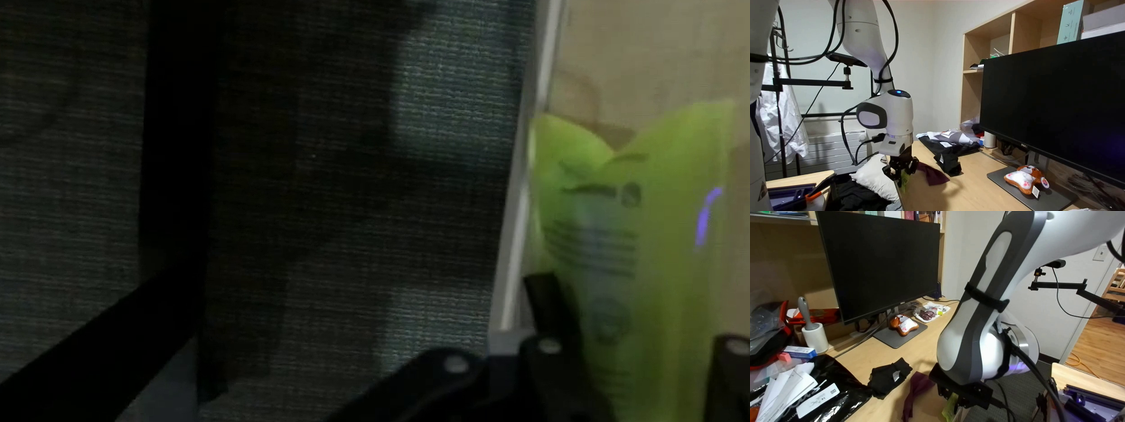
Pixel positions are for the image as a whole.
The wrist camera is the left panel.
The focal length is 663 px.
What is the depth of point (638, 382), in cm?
13.2
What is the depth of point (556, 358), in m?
0.124
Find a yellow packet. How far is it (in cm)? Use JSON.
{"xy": [647, 275], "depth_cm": 13.0}
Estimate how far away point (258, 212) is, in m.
0.957
